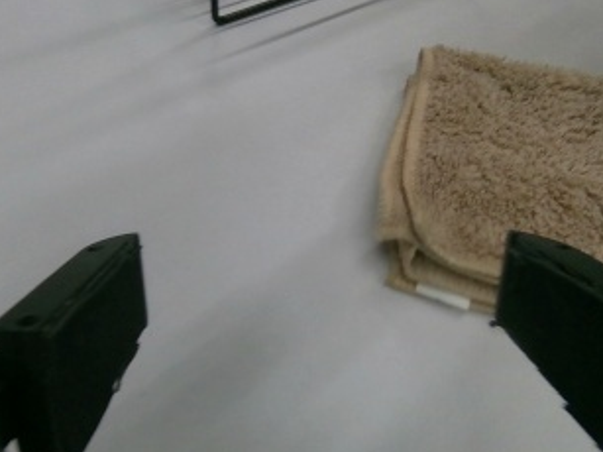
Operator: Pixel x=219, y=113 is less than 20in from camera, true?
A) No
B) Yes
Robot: B
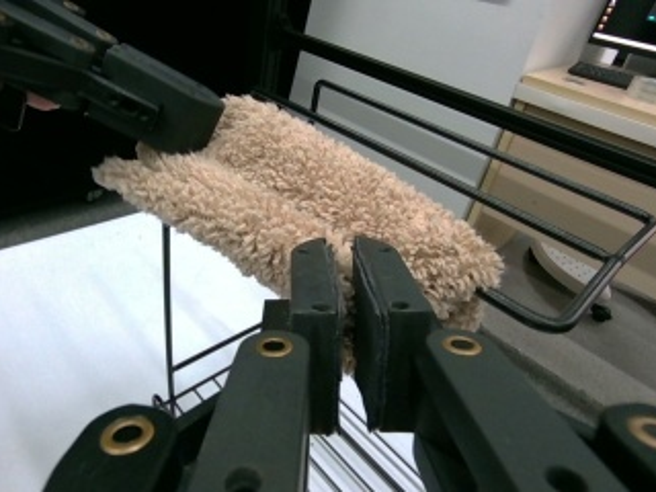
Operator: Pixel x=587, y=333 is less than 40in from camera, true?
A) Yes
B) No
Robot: B
